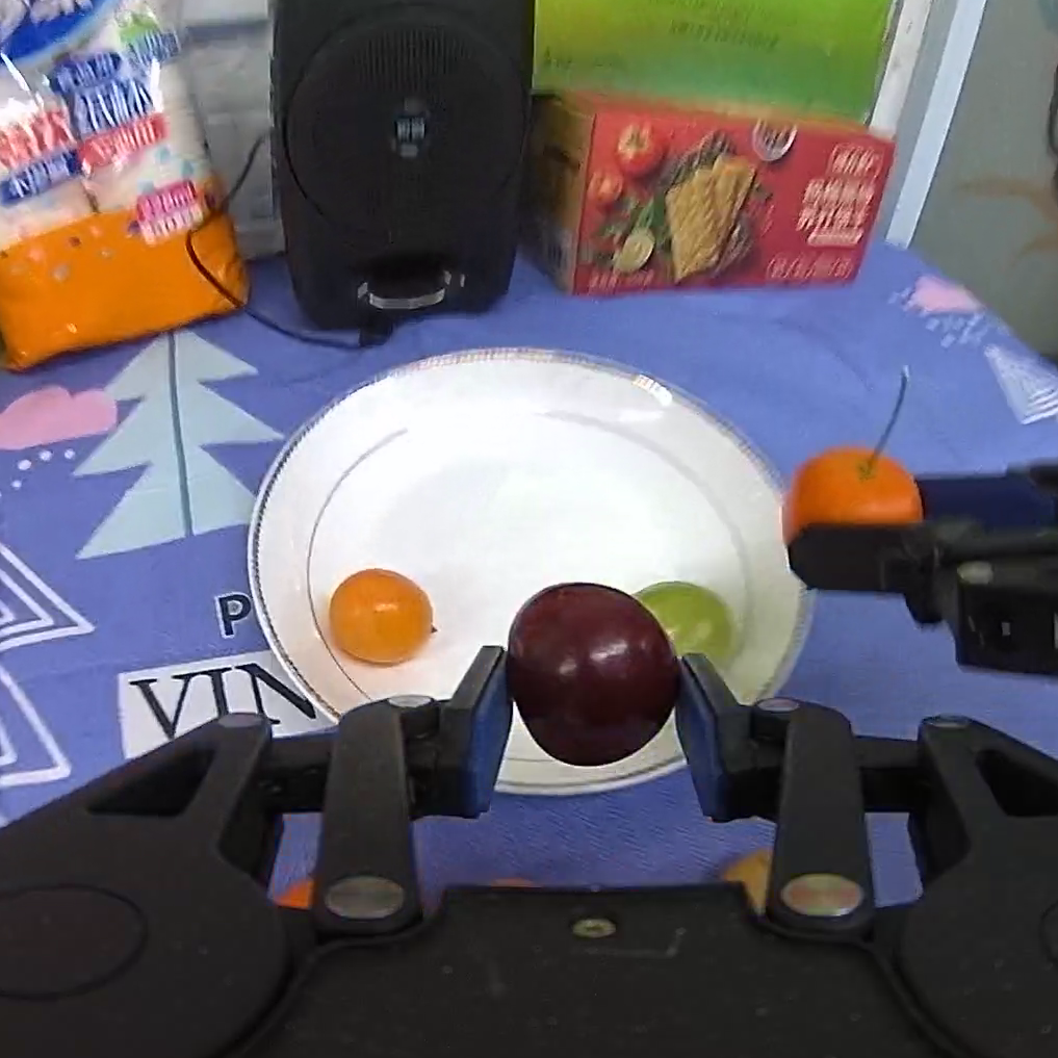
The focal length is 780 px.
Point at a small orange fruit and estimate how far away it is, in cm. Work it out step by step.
Position in the image: (380, 615)
Edges: (380, 569), (380, 666)
Size in pixels = 666 - 569 = 97 px
Physical size ≈ 3.1 cm
Distance = focal length · physical size / size in pixels = 780 · 3.1 / 97 = 24.9 cm
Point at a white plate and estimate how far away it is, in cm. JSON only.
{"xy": [534, 441], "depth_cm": 32.9}
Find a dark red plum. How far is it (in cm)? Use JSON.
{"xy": [593, 672], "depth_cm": 13.2}
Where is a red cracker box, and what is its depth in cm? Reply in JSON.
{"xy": [721, 191], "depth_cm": 42.0}
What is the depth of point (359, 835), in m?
0.07
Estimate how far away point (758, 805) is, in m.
0.10
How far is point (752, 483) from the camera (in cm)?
30.8
